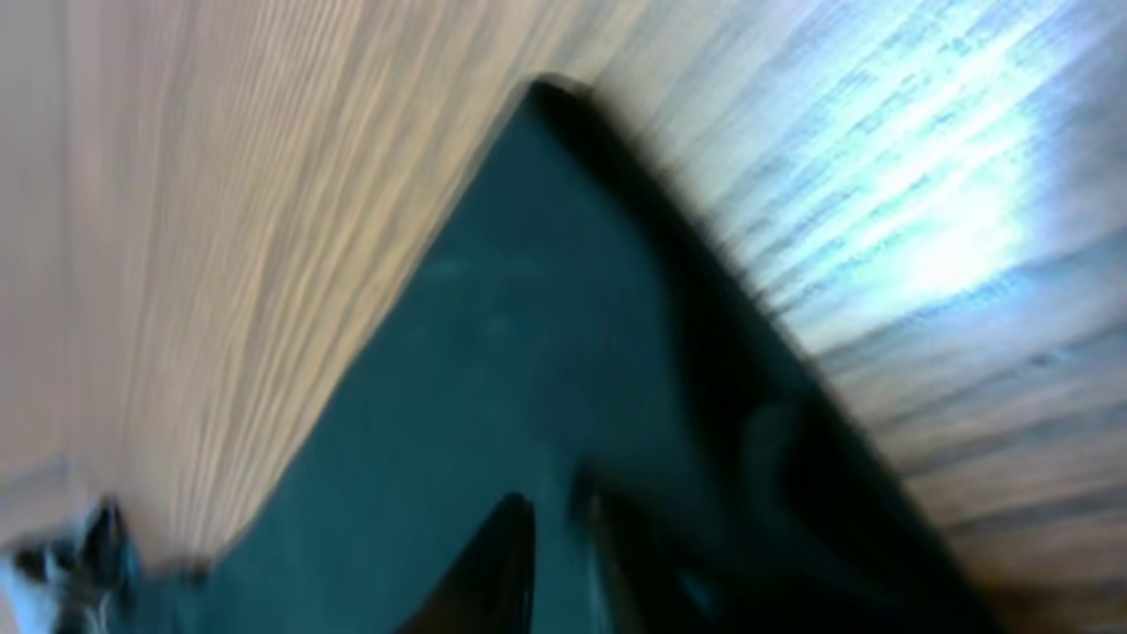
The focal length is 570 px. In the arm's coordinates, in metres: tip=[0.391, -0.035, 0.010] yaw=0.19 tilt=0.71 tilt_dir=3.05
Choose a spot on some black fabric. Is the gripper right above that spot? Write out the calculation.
Black fabric: at (573, 346)
Where the gripper would land: (623, 478)
Gap right in the picture: about -0.014 m
Gap up in the picture: about 0.023 m
Picture right, in the arm's axes = (cos(yaw), sin(yaw)) = (cos(0.19), sin(0.19)) = (0.982, 0.189)
Picture up, in the arm's axes = (-sin(yaw), cos(yaw)) = (-0.189, 0.982)
Move = gap right * picture right + gap up * picture up = -0.014 * (0.982, 0.189) + 0.023 * (-0.189, 0.982) = (-0.018, 0.020) m
New position = tip + move = (0.391, -0.035) + (-0.018, 0.020) = (0.373, -0.015) m
Distance to move = sqrt((-0.018)^2 + 0.020^2) = 0.027 m
Lined up (within 0.02 m)? 0.027 >= 0.02, so no
